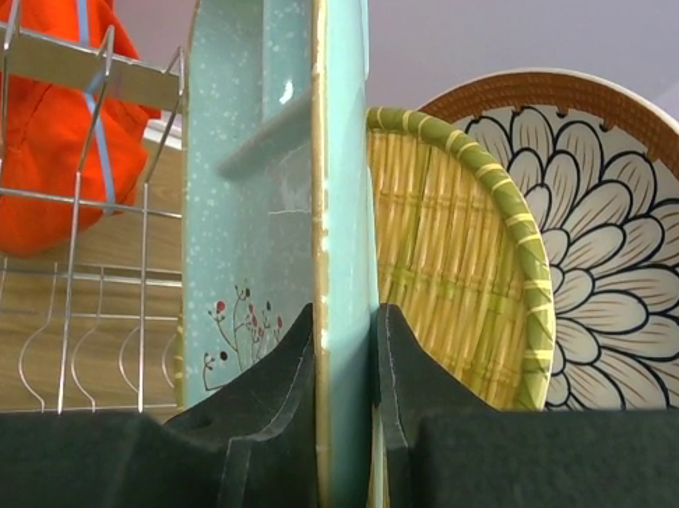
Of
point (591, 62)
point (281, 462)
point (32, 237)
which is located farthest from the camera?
point (591, 62)

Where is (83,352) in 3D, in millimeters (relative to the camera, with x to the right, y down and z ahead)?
(-242, 93, 535)

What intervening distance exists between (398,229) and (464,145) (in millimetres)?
42

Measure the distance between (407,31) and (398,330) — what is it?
49.7cm

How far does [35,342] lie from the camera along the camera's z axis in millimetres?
519

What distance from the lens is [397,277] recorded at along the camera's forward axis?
21.0 centimetres

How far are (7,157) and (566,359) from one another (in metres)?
0.335

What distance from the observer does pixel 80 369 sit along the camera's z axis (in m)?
0.528

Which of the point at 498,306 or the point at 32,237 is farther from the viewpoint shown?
the point at 32,237

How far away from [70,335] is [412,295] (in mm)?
439

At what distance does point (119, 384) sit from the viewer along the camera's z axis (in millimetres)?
539

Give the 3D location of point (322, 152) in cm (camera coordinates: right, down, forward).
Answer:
(-0.3, -2.1, 11.2)

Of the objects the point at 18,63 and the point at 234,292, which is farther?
the point at 18,63

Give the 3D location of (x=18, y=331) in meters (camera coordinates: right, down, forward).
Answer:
(-0.290, 0.070, 0.515)

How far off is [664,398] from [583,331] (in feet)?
0.126

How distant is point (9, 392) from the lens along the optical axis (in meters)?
0.492

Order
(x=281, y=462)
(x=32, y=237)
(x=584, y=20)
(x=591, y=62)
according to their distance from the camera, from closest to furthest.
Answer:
(x=281, y=462)
(x=32, y=237)
(x=584, y=20)
(x=591, y=62)

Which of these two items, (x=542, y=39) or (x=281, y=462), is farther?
(x=542, y=39)

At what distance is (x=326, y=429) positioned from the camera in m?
0.102

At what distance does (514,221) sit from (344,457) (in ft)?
0.327

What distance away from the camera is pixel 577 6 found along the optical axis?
51.5 centimetres

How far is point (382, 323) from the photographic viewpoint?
0.406 feet

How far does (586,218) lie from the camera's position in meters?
0.213
